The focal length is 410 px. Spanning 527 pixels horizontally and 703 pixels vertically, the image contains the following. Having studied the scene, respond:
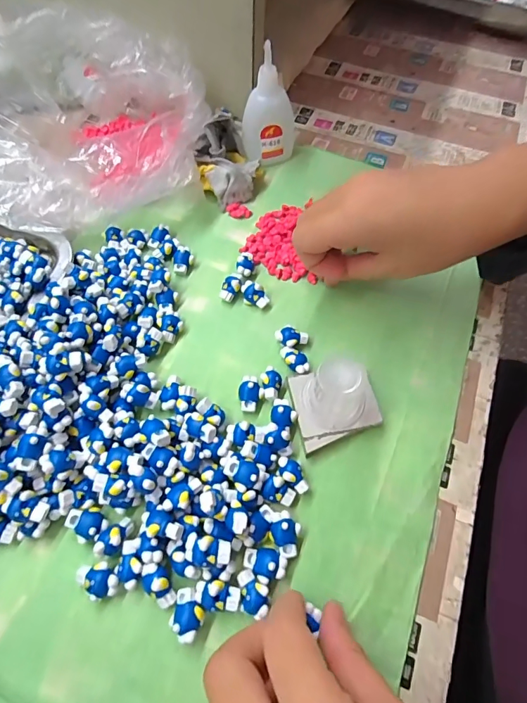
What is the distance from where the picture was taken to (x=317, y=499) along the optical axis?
9.50 inches

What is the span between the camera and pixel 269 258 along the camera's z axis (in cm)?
31.5

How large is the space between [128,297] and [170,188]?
9.2cm

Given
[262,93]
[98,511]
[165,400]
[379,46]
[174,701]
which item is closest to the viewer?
[174,701]

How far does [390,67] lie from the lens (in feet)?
1.406

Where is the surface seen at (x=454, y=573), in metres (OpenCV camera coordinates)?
(0.099, 0.113, 0.227)

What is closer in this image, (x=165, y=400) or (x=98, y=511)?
(x=98, y=511)

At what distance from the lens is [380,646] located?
213 millimetres

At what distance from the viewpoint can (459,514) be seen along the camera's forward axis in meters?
0.239

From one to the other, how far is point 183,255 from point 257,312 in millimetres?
72

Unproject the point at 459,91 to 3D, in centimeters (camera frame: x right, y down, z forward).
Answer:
(20.0, -26.8, 40.4)

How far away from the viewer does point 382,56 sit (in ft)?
1.430

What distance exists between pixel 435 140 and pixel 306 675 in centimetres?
41.0

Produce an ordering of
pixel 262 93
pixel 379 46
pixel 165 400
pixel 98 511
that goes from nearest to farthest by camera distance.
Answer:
pixel 98 511
pixel 165 400
pixel 262 93
pixel 379 46

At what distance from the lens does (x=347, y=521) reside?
0.236 m

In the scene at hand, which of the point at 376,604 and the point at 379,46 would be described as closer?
the point at 376,604

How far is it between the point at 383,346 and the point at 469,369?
57mm

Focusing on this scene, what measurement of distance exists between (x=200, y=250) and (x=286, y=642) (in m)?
0.252

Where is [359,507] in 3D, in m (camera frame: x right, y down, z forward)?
(0.053, 0.084, 0.239)

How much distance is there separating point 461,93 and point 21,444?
1.599ft

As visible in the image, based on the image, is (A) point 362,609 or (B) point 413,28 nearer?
(A) point 362,609

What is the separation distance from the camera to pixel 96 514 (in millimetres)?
228

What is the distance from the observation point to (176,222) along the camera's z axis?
0.332 m
